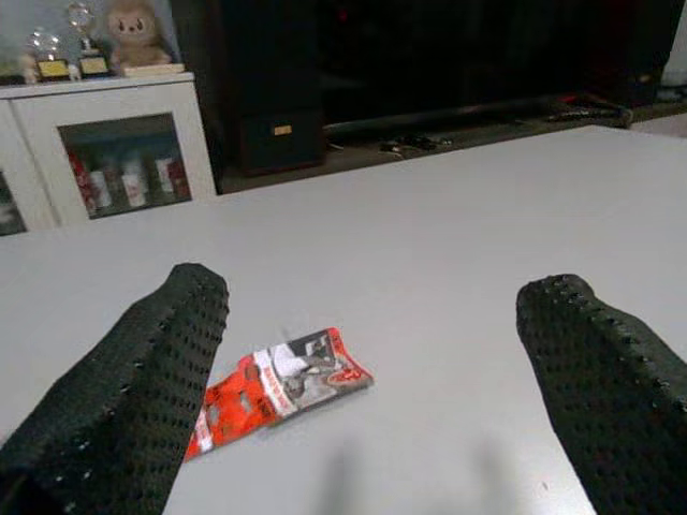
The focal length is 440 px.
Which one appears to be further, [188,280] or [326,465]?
[326,465]

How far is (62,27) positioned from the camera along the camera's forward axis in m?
1.13

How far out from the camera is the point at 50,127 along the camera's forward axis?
0.97 m

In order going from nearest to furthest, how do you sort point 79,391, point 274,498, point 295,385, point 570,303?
point 79,391 < point 570,303 < point 274,498 < point 295,385

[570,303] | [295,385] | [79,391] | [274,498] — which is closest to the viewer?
[79,391]

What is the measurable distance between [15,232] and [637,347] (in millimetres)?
1260

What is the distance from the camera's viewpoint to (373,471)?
245 mm

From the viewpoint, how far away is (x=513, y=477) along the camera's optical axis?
0.772 feet

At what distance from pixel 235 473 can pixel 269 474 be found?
0.79 inches

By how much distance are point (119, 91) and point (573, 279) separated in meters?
1.13

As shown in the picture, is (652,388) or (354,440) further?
(354,440)

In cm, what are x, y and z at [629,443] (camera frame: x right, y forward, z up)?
(4.5, 6.7, -3.0)

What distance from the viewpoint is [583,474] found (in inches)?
3.12

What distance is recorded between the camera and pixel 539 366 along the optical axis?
0.10 metres

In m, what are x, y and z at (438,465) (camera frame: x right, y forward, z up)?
(0.056, 0.246, -0.122)

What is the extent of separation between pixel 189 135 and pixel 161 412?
1.13m

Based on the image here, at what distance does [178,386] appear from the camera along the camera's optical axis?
0.08 meters

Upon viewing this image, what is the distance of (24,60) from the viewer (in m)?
1.09

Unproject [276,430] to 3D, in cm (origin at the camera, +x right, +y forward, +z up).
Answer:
(-4.1, 27.5, -11.4)

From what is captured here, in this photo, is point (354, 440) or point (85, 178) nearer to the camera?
point (354, 440)

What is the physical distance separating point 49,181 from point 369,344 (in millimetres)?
990

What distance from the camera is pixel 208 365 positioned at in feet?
0.30

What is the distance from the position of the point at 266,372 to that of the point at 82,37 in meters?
1.25
